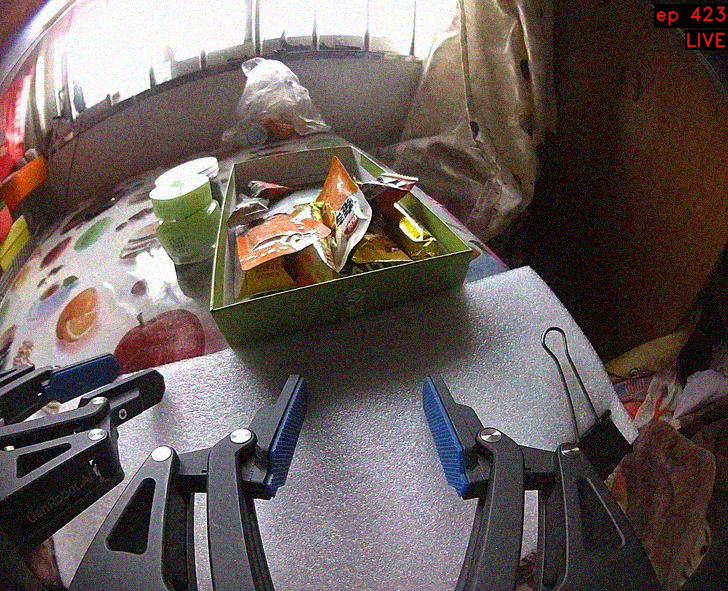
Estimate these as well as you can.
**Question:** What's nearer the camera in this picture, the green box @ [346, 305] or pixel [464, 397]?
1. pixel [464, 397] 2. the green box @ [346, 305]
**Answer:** 1. pixel [464, 397]

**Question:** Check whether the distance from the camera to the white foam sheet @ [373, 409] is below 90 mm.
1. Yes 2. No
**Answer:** 2. No

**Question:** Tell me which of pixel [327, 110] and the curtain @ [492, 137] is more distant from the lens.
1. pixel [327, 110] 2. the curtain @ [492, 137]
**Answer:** 1. pixel [327, 110]

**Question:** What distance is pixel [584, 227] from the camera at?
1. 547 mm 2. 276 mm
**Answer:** 1. 547 mm

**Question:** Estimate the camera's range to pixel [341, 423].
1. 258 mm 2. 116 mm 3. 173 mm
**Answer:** 2. 116 mm

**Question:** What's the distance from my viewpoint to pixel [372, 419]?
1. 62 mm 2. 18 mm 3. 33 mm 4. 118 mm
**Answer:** 4. 118 mm

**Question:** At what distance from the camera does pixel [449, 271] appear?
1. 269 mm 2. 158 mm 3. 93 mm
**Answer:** 2. 158 mm

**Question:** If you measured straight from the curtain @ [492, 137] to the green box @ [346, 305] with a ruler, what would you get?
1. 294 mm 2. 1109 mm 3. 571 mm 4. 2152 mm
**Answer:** 3. 571 mm

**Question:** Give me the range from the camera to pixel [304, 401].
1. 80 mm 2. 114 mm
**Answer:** 2. 114 mm

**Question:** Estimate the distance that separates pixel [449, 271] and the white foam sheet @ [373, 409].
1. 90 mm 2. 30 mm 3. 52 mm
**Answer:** 1. 90 mm

